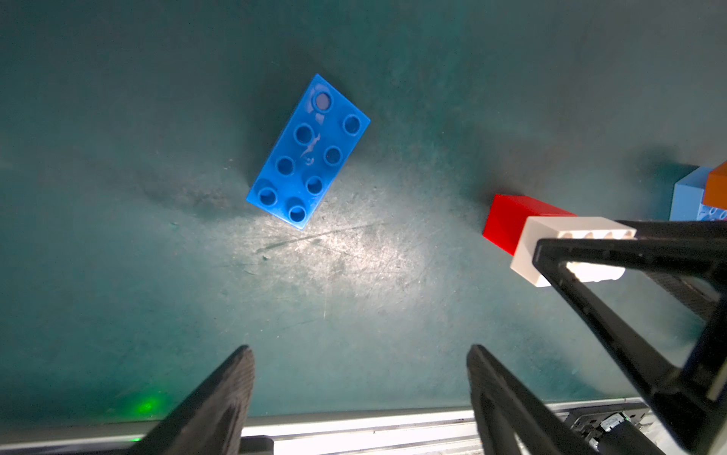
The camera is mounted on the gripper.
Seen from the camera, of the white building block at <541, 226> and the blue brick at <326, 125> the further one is the white building block.
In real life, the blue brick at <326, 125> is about 6.1 cm long.
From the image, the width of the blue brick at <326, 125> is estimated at 3.0 cm.
